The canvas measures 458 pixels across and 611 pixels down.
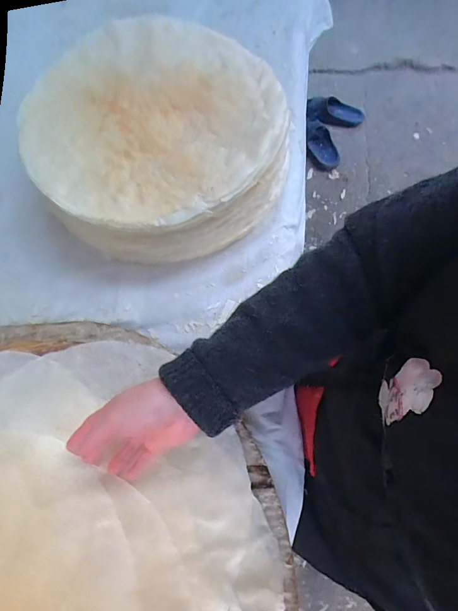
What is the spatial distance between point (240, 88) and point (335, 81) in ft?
7.704

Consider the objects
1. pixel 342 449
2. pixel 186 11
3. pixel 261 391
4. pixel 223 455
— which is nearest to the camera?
pixel 261 391

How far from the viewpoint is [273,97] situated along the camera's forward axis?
1.674ft

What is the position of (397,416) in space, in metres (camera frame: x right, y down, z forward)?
(0.106, 0.070, 0.230)

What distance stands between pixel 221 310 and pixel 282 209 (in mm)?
197

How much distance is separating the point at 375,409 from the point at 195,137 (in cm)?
40.4

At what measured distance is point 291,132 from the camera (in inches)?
25.16

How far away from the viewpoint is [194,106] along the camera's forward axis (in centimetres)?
52.2

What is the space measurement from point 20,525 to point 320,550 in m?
0.334

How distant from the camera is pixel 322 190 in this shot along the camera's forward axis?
1540 millimetres

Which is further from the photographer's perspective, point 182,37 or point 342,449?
point 182,37

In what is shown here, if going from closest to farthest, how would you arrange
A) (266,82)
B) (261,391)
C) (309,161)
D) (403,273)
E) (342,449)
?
(403,273) → (261,391) → (342,449) → (266,82) → (309,161)

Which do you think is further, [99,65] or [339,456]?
[99,65]

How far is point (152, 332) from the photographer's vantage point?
1.611ft

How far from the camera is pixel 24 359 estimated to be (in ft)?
1.539

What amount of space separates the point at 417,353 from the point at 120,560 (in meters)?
0.332

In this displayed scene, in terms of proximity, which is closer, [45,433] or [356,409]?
[356,409]

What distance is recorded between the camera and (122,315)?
499 millimetres

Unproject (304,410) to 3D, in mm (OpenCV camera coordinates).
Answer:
(98, 137, 474)

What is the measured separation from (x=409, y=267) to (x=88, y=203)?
1.233 ft

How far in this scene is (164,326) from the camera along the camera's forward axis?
49.4cm

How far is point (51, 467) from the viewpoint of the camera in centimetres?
39.6

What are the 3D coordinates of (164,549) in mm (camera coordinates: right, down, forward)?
(-63, 239, 356)
